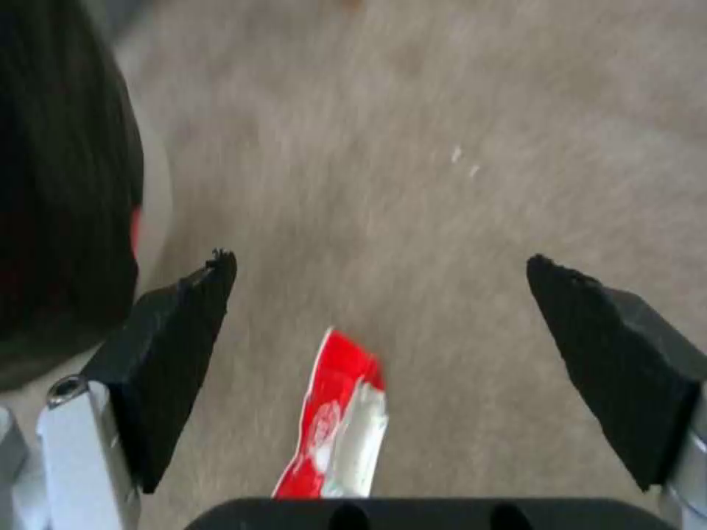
Query: Point (454, 263) and the red packet at pixel (334, 430): which of them is farther from the lens? Format: JSON
Result: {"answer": "point (454, 263)"}
Query: What depth would a depth sensor at the camera report for point (642, 362)? In cm, please. Format: JSON
Result: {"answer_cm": 8.0}
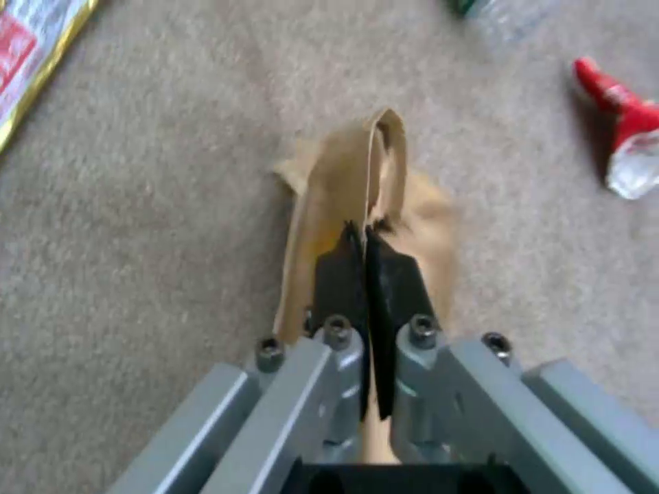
Query: Point (101, 153) and point (199, 69): which of them is farther from the lens? Format: JSON
Result: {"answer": "point (199, 69)"}
Query: What depth would a depth sensor at the camera report for point (631, 335)? In cm, please. Format: JSON
Result: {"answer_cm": 32.9}
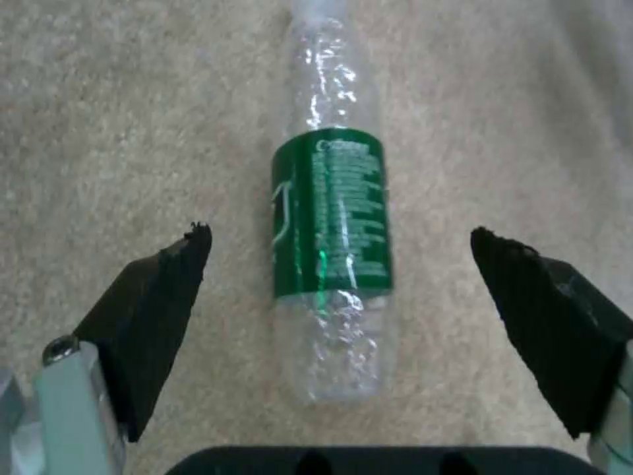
Query: Point (491, 183) and the bottle at pixel (333, 224): which of them is farther from the lens? Format: JSON
Result: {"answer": "point (491, 183)"}
Query: What depth would a depth sensor at the camera report for point (563, 214)? In cm, please. Format: JSON
Result: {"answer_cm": 29.3}
